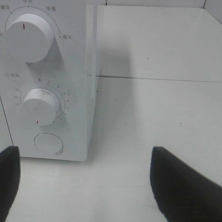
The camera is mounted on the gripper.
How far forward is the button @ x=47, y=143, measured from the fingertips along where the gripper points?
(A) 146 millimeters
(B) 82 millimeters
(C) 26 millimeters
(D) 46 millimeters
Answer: A
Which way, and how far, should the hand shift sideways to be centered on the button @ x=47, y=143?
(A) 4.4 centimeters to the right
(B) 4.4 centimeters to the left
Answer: B
